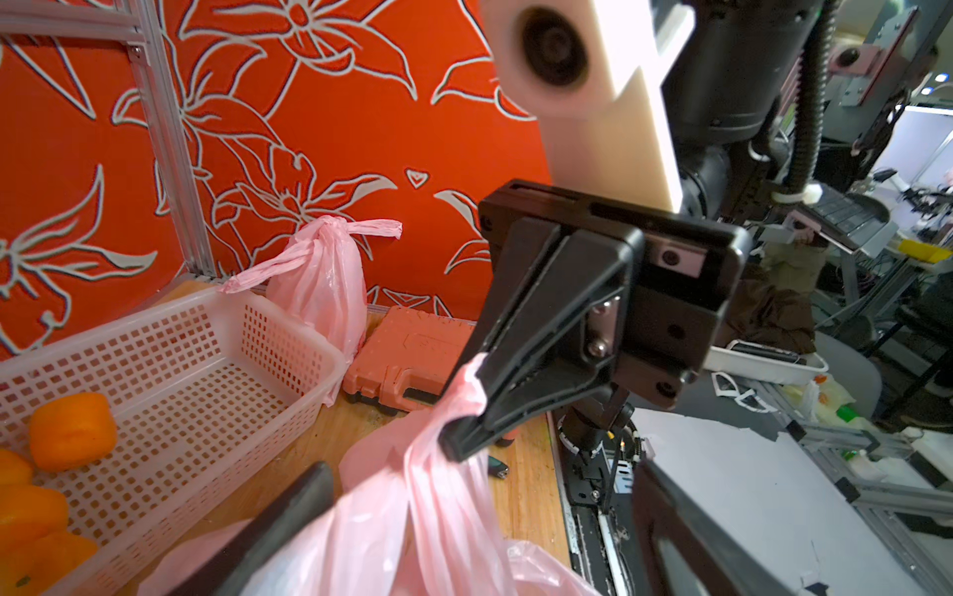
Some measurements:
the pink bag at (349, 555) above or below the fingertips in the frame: Below.
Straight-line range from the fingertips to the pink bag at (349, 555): 4 centimeters.
